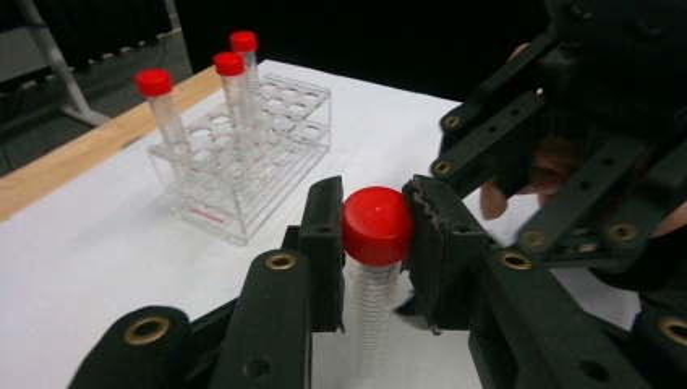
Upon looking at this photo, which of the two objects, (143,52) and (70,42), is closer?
(70,42)

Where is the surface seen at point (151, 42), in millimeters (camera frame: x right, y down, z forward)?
(-1236, -981, 2250)

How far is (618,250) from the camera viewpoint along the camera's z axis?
0.317 ft

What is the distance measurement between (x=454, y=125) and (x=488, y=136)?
16 mm

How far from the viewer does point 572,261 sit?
0.10 meters

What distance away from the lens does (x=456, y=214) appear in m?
0.08

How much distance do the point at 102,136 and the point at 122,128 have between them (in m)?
0.03

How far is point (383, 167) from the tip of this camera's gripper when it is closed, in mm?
266

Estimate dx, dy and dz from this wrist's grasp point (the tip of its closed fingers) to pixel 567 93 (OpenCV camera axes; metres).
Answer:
(0.071, -0.044, 0.011)

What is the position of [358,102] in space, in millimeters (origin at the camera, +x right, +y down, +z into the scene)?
(21, -125, 477)

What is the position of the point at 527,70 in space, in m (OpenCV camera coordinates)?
(0.075, -0.051, 0.142)

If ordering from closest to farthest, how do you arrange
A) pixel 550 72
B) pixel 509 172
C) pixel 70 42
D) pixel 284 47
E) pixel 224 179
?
pixel 550 72, pixel 509 172, pixel 224 179, pixel 284 47, pixel 70 42

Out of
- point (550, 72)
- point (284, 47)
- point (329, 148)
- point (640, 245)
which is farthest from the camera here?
point (284, 47)

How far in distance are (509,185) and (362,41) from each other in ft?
3.19

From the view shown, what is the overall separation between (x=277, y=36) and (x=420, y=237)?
4.408ft

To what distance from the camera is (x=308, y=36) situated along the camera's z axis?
1.17 meters

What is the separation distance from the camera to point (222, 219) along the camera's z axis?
1.016 feet

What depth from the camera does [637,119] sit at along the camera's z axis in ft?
0.36

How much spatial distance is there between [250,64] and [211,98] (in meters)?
0.20

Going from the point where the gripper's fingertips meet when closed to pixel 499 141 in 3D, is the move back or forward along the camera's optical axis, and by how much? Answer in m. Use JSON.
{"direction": "forward", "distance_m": 0.022}

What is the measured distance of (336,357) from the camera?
8.96 inches

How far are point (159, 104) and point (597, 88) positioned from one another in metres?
0.25

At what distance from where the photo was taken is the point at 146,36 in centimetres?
219.6

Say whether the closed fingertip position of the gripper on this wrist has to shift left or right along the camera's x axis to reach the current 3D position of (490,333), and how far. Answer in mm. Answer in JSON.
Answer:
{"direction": "right", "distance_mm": 19}

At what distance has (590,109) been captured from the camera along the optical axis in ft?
0.39

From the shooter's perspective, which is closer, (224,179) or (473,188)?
(473,188)
